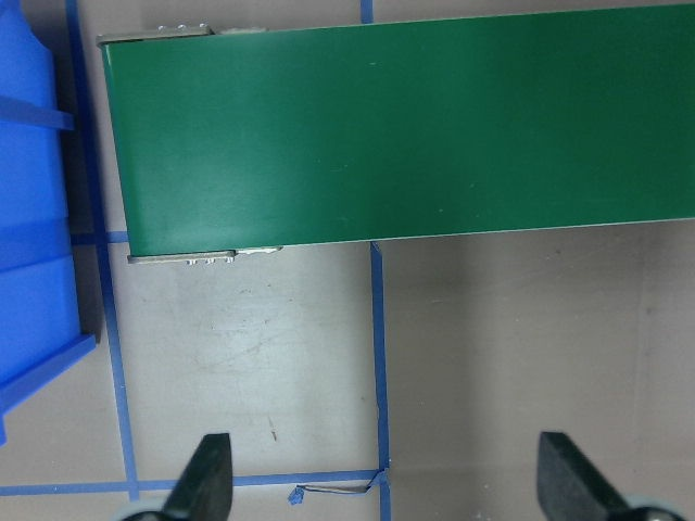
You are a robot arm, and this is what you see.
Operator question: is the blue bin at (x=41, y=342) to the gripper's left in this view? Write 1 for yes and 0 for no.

1

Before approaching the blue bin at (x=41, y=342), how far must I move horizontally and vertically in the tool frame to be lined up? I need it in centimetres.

Left by 24.8 centimetres / down by 2.7 centimetres.

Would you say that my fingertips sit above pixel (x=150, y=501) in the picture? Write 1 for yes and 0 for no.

1.

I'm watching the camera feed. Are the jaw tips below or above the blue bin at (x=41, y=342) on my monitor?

Below.

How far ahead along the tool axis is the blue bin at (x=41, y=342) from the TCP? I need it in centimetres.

22.0 centimetres.

